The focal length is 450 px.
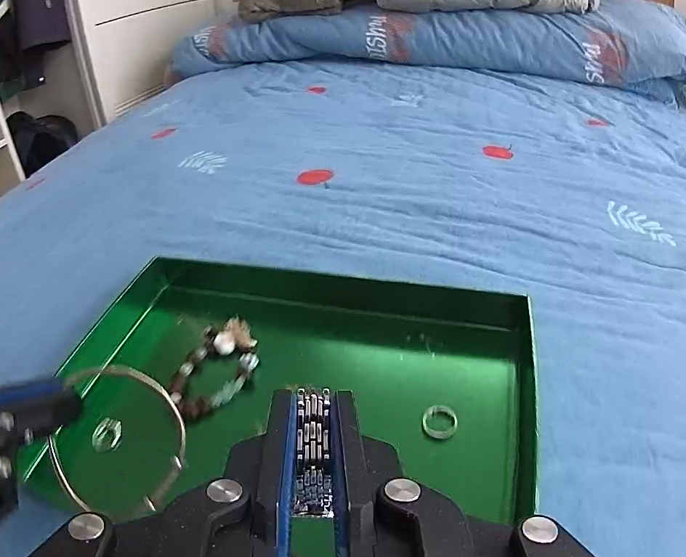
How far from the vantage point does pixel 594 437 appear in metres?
0.233

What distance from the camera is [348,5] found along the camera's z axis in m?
1.034

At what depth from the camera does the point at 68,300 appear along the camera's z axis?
369mm

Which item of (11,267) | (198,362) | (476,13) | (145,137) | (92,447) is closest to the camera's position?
(92,447)

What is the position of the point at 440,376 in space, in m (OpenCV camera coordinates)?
(0.063, 0.063, 0.280)

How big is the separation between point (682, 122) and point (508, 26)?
1.548ft

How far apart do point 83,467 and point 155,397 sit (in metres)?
0.070

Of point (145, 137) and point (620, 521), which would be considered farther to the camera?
point (145, 137)

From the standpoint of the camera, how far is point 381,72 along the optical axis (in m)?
0.954

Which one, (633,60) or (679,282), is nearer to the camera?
(679,282)

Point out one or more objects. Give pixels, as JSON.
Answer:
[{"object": "silver link bracelet", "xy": [314, 445]}]

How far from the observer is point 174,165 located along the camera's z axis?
592 mm

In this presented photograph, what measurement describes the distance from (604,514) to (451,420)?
111 mm

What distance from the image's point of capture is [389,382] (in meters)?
0.280

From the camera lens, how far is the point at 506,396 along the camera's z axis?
264 mm

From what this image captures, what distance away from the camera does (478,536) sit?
0.065 metres

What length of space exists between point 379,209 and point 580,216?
0.222m

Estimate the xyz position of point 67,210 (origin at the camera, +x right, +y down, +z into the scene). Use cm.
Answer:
(-38.0, -9.7, 53.4)
